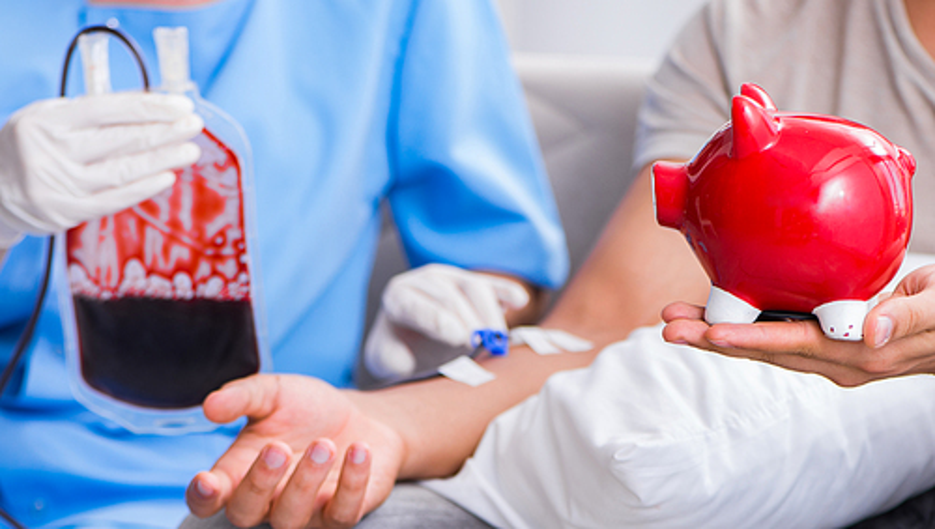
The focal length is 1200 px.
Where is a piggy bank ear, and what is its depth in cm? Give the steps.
Location: (752, 128)
Endpoints: (748, 98), (754, 152)
Apparent size = sqrt((754 - 748)^2 + (152 - 98)^2) = 54 px
Physical size: about 2.8 cm
Depth = focal length * physical size / apparent size = 1200 * 2.8 / 54 = 62.2 cm
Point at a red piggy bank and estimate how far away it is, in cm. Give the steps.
Location: (791, 214)
Endpoints: (653, 171), (904, 249)
Apparent size = sqrt((904 - 653)^2 + (249 - 171)^2) = 263 px
Physical size: about 13.7 cm
Depth = focal length * physical size / apparent size = 1200 * 13.7 / 263 = 62.5 cm
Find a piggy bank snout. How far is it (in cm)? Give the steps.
Location: (670, 193)
Endpoints: (666, 161), (670, 227)
Apparent size = sqrt((670 - 666)^2 + (227 - 161)^2) = 66 px
Physical size: about 3.6 cm
Depth = focal length * physical size / apparent size = 1200 * 3.6 / 66 = 65.5 cm
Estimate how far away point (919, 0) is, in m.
0.962
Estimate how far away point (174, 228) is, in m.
0.892
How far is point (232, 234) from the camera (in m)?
0.891
